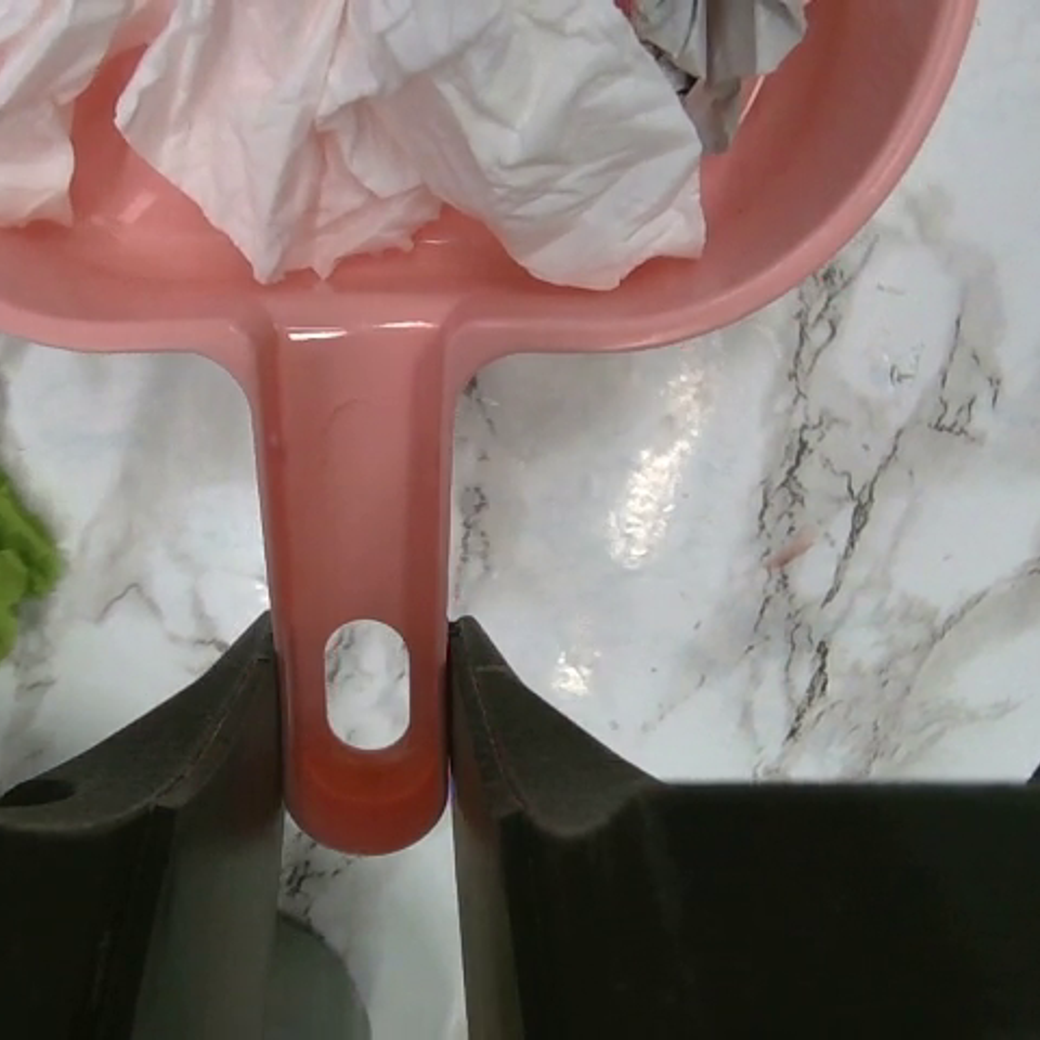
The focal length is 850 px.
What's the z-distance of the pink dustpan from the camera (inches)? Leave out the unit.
4.4
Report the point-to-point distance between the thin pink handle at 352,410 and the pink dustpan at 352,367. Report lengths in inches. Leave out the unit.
0.2
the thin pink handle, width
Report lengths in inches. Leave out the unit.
1.0
